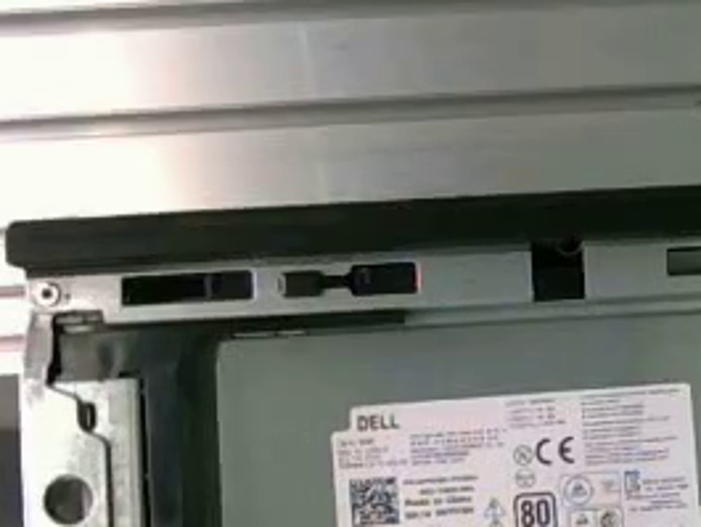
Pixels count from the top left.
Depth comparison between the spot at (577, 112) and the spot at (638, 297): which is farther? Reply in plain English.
Looks like the spot at (577, 112).
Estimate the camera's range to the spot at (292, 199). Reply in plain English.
Estimated at 39.0 centimeters.
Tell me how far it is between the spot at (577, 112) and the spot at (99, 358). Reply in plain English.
approx 22.5 centimeters
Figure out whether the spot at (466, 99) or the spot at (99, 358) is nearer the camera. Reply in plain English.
the spot at (99, 358)
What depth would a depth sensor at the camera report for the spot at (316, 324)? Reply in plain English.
22.3 centimeters.
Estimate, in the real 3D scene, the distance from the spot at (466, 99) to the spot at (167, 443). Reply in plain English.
roughly 21.2 centimeters
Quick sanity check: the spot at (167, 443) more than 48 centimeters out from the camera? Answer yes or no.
no
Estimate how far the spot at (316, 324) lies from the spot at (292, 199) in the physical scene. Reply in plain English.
I get 17.1 centimeters.
